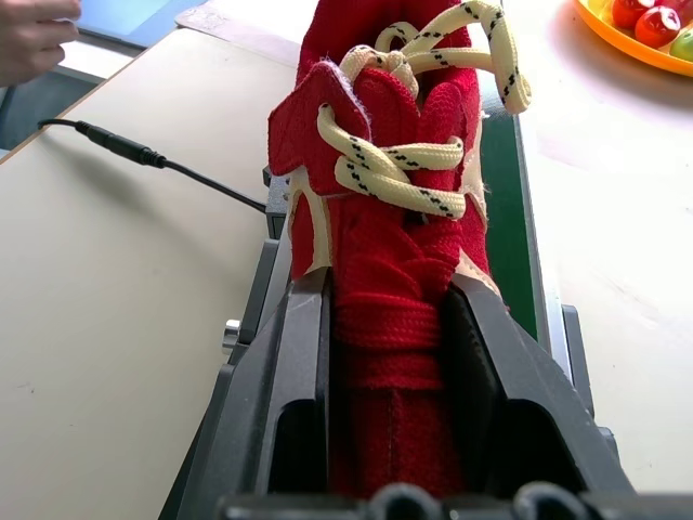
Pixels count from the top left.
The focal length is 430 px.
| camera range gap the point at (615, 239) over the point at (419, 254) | 0.155 m. |
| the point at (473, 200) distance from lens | 0.098 m. |
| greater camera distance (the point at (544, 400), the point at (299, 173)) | The point at (299, 173). |
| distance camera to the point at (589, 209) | 0.247 m. |
